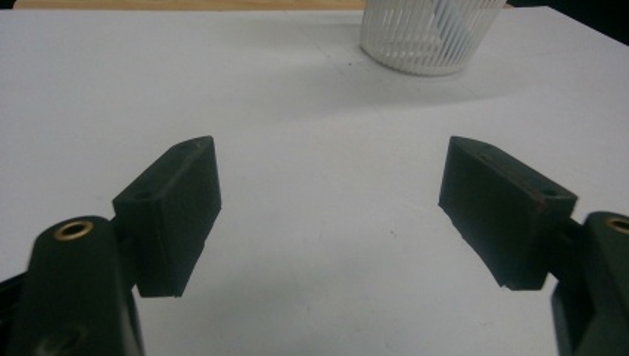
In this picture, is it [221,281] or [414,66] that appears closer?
[221,281]

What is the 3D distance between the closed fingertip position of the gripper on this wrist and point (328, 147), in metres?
0.124

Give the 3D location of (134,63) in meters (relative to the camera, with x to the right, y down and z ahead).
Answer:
(-0.151, -0.096, 0.267)

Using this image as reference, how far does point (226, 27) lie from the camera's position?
1.118ft

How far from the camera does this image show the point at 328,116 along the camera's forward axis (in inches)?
10.09

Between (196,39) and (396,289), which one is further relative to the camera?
(196,39)

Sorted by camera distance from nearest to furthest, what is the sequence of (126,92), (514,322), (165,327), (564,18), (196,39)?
(165,327) < (514,322) < (126,92) < (196,39) < (564,18)

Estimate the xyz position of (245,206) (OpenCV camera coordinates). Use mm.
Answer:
(-39, 16, 182)

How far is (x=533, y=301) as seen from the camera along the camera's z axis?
0.556ft

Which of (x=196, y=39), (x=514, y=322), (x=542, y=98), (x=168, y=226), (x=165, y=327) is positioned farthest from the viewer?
(x=542, y=98)

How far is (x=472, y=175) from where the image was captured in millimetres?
94

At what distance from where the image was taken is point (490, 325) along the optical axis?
0.157 meters

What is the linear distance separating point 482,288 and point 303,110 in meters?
0.173

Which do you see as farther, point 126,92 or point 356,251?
point 126,92

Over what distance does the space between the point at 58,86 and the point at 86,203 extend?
0.120 metres

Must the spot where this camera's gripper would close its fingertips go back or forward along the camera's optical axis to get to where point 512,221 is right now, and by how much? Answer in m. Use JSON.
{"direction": "back", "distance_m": 0.027}

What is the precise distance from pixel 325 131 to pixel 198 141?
0.150 meters

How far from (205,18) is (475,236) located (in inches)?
14.11

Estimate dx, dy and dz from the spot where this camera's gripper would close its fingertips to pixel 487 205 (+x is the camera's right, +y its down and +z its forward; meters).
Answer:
(0.043, 0.012, -0.019)

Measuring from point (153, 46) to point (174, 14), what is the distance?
0.259 ft

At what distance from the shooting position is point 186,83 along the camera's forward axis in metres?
0.257

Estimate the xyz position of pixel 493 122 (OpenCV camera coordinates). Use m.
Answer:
(0.162, -0.051, 0.291)

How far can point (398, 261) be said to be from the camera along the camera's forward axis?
0.569 ft

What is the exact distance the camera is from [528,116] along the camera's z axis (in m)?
0.311

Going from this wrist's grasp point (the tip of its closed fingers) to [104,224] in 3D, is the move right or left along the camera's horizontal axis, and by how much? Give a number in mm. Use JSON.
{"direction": "left", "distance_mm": 51}

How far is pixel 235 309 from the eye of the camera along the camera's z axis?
0.469ft

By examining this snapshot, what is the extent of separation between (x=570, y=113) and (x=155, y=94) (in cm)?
39.6
